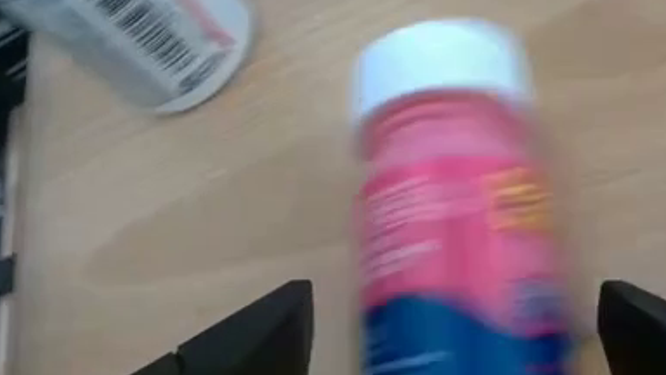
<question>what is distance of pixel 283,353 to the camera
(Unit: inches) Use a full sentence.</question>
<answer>From the lens, pixel 283,353 is about 3 in away.</answer>
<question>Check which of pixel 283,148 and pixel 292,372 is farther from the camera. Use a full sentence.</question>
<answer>Of pixel 283,148 and pixel 292,372, the more distant from the viewpoint is pixel 283,148.</answer>
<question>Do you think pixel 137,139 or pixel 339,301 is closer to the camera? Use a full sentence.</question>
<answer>Weighing pixel 137,139 against pixel 339,301 for camera distance, the nearer is pixel 339,301.</answer>
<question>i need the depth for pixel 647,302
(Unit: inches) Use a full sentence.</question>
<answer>The estimated depth of pixel 647,302 from the camera is 3 in.</answer>
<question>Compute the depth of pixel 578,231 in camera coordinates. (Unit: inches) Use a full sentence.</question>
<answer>Pixel 578,231 has a depth from the camera of 5 in.</answer>
